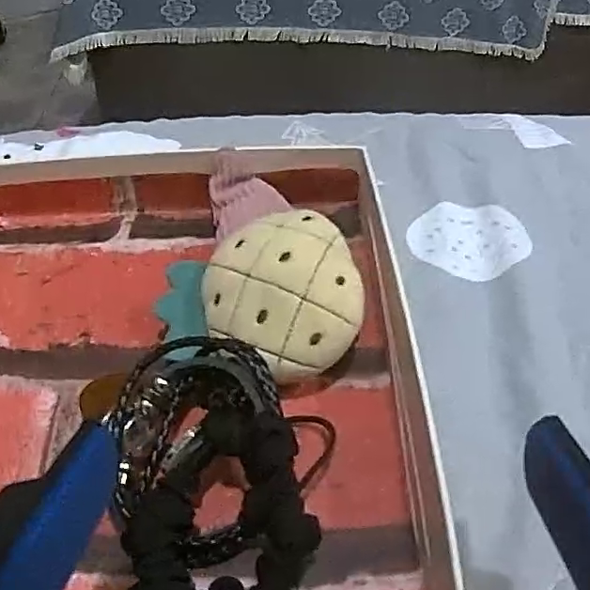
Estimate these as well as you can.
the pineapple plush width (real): 5.6 cm
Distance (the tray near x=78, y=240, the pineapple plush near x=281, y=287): 13.2 cm
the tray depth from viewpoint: 26.8 cm
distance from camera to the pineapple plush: 19.1 cm
